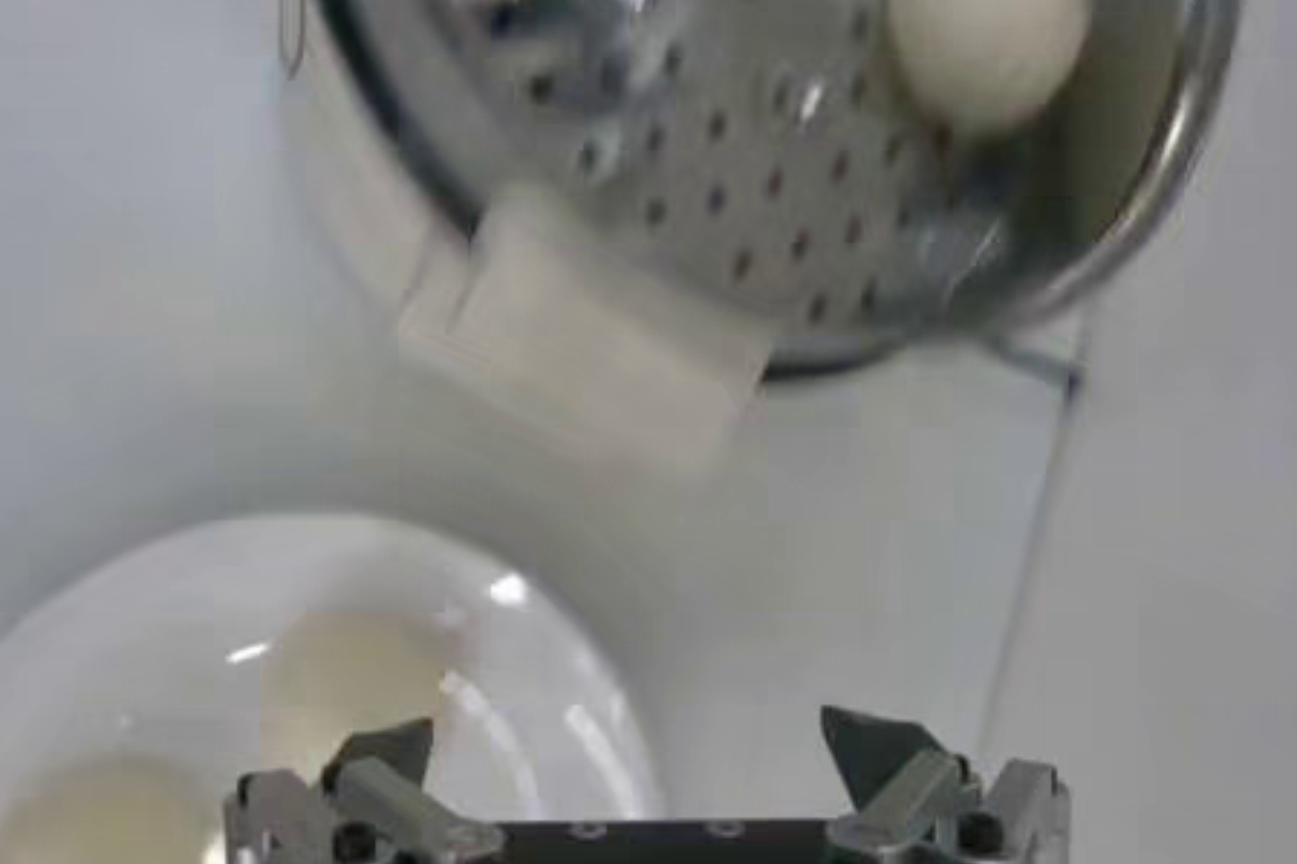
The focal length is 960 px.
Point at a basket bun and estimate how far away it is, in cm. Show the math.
Position in the image: (989, 33)
Edges: (896, 52), (1078, 52)
Span in pixels = 1078 − 896 = 182 px
True span ≈ 6.0 cm
Distance from the camera = focal length × true span ÷ span in pixels = 960 × 6.0 ÷ 182 = 31.6 cm
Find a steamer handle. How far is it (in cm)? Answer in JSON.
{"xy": [584, 342], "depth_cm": 24.0}
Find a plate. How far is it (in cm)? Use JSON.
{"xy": [530, 663], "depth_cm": 42.1}
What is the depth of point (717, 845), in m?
0.158
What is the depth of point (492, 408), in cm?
43.5
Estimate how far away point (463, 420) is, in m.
0.430
